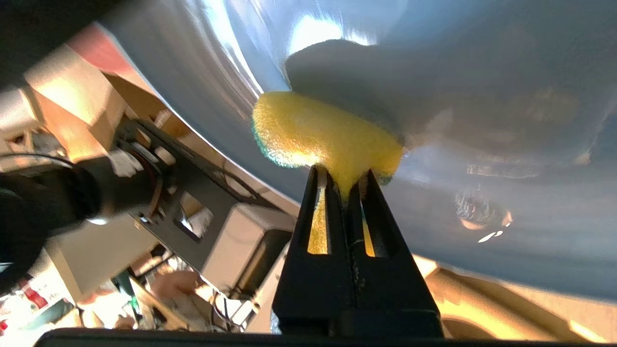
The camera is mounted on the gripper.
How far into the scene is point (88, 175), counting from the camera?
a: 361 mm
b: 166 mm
a: 361 mm
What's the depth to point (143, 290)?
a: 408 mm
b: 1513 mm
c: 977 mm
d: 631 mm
b: 1513 mm
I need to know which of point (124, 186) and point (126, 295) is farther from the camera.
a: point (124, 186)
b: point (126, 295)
b: point (126, 295)
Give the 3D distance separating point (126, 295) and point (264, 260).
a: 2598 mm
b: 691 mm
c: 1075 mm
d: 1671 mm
d: 1671 mm
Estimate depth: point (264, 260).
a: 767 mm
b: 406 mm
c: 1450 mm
b: 406 mm
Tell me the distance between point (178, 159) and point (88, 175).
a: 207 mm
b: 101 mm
b: 101 mm
